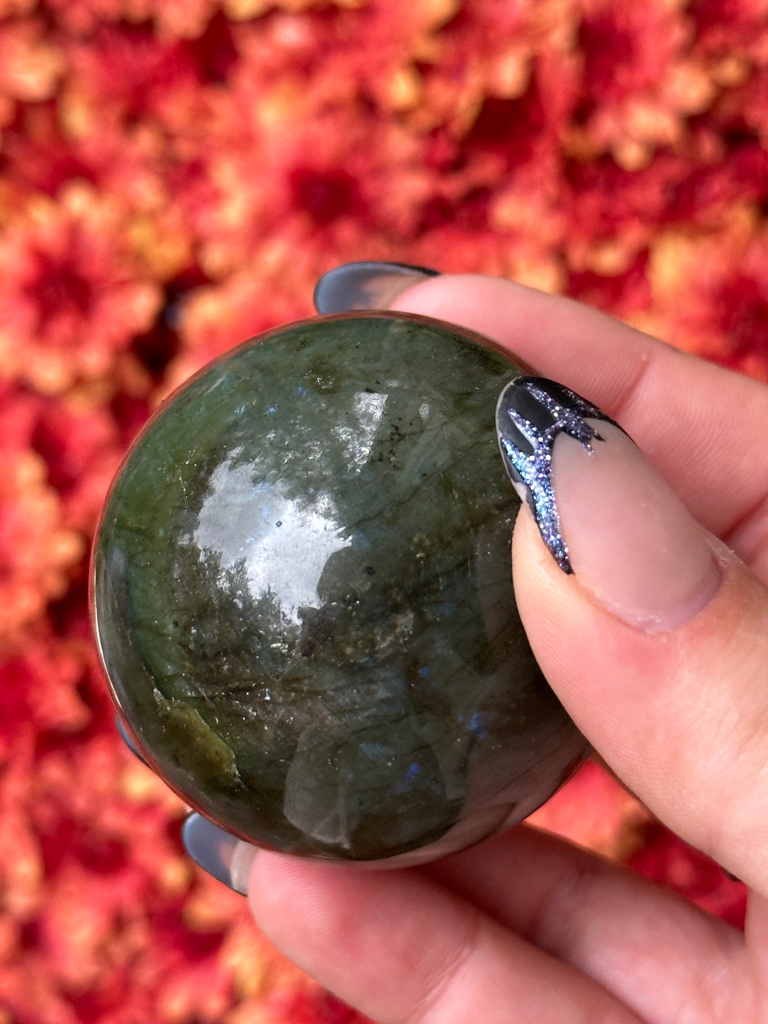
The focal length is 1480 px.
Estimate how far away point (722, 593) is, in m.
0.144
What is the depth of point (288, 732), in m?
0.150
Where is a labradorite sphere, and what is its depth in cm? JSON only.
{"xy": [331, 595], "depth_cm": 14.7}
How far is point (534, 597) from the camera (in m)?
0.145
